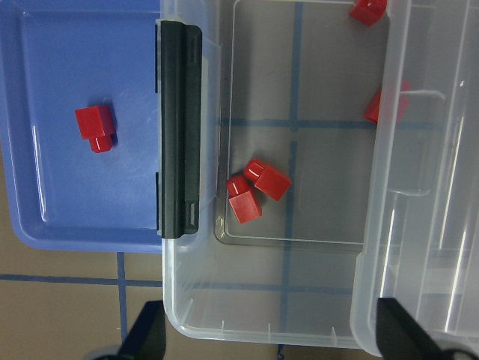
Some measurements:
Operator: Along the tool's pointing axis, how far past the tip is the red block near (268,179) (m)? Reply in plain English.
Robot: Looking down the gripper's axis, the fingertips are behind the red block near (268,179) by 0.270 m.
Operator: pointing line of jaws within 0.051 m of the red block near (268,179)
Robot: Yes
